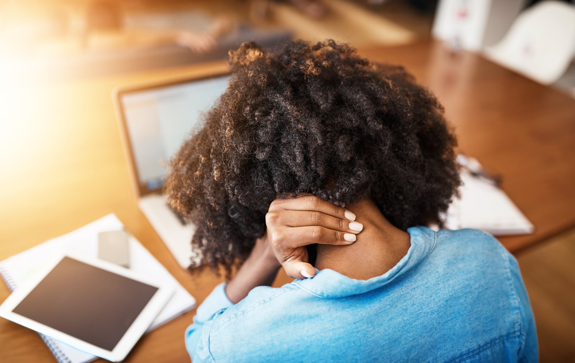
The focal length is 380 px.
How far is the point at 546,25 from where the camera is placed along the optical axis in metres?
2.34

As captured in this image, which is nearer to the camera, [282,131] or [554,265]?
[282,131]

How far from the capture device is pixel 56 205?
1.28 metres

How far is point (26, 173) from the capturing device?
4.57 feet

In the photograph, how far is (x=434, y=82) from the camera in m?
2.07

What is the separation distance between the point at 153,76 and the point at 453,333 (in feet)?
6.09

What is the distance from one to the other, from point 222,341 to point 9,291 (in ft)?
2.26

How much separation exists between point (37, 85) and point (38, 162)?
2.62ft

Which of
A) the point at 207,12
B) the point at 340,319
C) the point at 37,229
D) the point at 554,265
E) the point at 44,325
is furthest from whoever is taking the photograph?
the point at 207,12

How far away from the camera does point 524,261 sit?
2156mm

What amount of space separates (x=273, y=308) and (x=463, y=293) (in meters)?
0.36

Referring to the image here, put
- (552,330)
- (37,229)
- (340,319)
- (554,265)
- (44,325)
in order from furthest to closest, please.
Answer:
(554,265)
(552,330)
(37,229)
(44,325)
(340,319)

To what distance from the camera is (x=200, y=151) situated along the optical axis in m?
0.77

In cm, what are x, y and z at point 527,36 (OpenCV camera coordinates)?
(155, -94, 244)

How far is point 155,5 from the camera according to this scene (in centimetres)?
677

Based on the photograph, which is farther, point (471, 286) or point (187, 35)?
point (187, 35)

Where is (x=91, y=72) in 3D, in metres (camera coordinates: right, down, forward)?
(-1.41, -0.78, 2.71)

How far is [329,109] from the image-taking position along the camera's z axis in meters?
0.70

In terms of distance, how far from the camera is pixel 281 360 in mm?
633

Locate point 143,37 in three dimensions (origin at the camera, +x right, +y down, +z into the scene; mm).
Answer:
(-1305, -1305, 3426)

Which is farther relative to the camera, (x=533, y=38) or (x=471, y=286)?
(x=533, y=38)

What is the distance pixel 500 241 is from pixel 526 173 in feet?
1.52

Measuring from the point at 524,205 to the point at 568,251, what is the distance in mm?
1240
